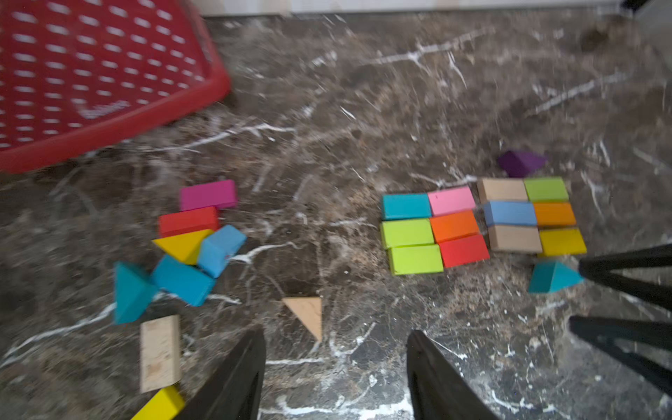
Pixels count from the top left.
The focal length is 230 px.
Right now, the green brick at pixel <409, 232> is 21.6 cm from the gripper tips.
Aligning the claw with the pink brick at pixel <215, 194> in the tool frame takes 14.2 cm left and 2.5 cm down.
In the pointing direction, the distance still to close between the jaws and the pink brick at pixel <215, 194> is 19.9 cm.
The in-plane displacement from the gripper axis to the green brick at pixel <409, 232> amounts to 9.4 cm right and 6.6 cm down.
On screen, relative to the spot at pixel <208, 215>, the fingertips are lower.
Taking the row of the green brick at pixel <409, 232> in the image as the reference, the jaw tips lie below it.
